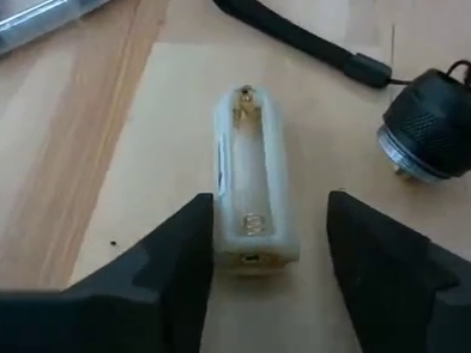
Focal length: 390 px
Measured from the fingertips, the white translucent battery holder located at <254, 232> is 0.6 in away.
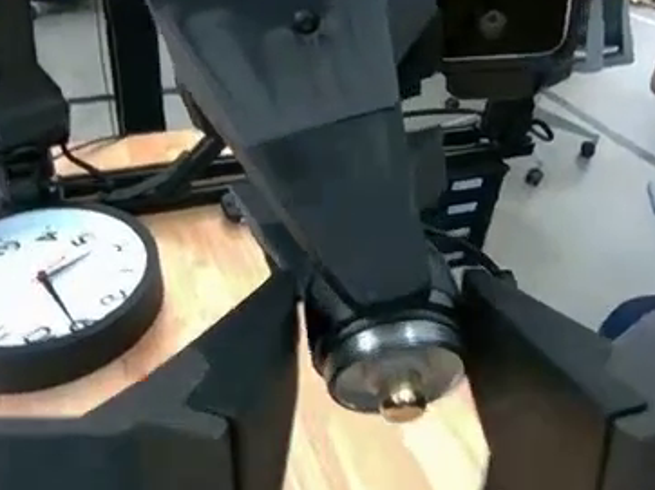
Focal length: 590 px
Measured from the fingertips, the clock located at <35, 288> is 17.7 in away.
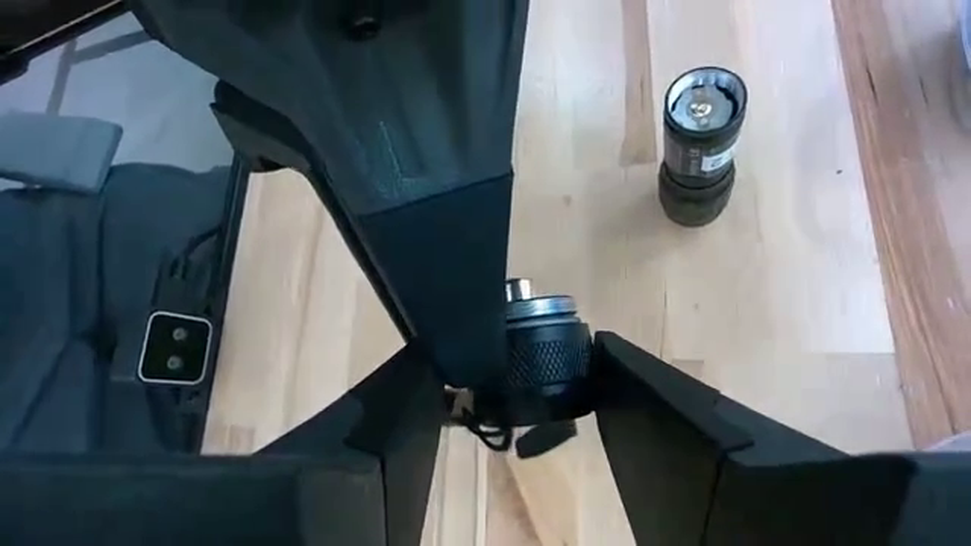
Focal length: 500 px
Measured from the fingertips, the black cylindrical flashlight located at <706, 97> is 5.3 in away.
